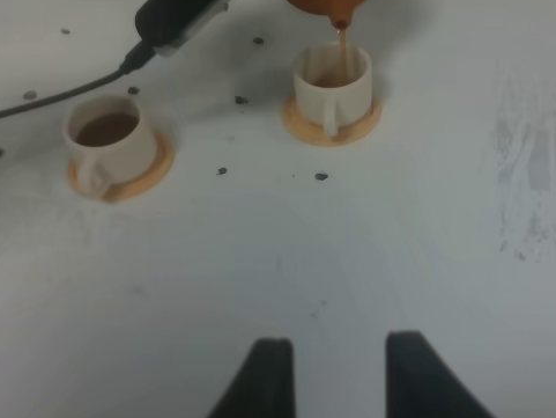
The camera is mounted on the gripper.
depth reading for the spot at column 309, row 299 - 42cm
the spot at column 150, row 105 depth value - 53cm
the spot at column 26, row 57 distance from lens - 57cm
closer one (the spot at column 158, row 409, the spot at column 28, row 77) - the spot at column 158, row 409
the spot at column 19, row 44 camera range - 58cm
depth to the spot at column 354, row 391 - 38cm
